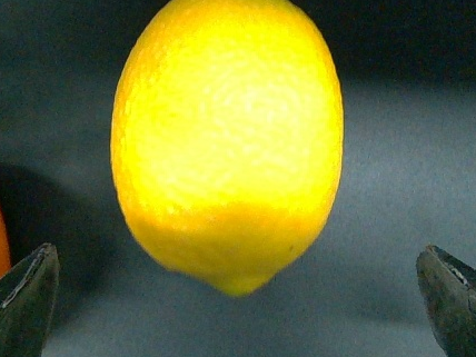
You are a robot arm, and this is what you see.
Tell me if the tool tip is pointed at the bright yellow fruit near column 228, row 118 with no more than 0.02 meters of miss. No.
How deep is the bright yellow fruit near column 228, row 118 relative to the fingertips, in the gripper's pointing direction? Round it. 0.01 meters.
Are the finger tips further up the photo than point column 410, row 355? Yes.
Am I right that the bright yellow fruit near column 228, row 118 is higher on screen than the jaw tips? Yes.
